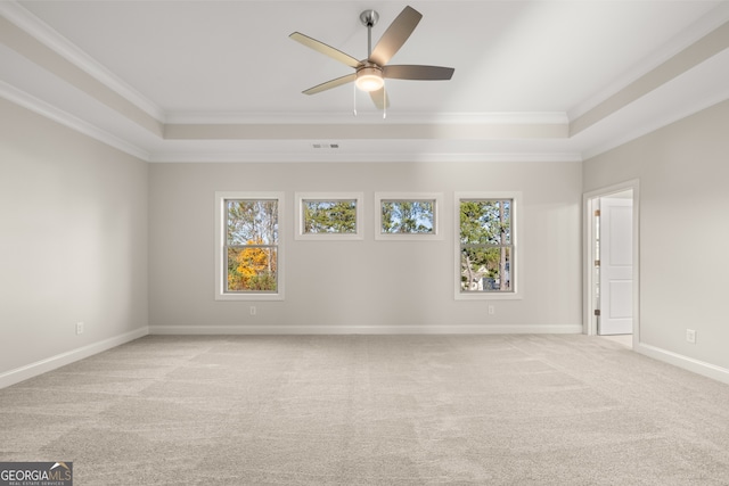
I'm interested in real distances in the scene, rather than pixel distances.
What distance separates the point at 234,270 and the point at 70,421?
319 cm

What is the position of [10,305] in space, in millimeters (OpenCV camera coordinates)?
(-3099, 549, 3385)

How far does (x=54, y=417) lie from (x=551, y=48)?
4.72m

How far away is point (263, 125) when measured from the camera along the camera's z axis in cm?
480

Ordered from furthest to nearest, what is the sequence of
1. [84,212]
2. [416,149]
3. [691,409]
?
[416,149]
[84,212]
[691,409]

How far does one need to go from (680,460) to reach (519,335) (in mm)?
3329

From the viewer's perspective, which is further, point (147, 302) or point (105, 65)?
point (147, 302)

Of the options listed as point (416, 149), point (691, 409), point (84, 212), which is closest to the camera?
point (691, 409)

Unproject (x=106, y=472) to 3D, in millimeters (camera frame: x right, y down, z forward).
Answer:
(-1329, 1185, 1989)

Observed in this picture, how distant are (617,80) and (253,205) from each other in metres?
4.69

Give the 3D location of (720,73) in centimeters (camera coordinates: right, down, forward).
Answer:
(285, -136, 309)

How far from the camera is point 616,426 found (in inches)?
99.5

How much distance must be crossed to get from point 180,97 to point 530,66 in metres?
3.65

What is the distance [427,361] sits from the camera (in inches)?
161

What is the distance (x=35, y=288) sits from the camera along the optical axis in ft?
12.0

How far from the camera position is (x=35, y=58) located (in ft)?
9.59

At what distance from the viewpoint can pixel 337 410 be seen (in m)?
2.80

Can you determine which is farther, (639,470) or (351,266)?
(351,266)

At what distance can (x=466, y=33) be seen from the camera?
3.04 metres

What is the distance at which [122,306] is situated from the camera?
4965 millimetres

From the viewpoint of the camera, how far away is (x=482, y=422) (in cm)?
259

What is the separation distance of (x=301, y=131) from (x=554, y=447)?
161 inches
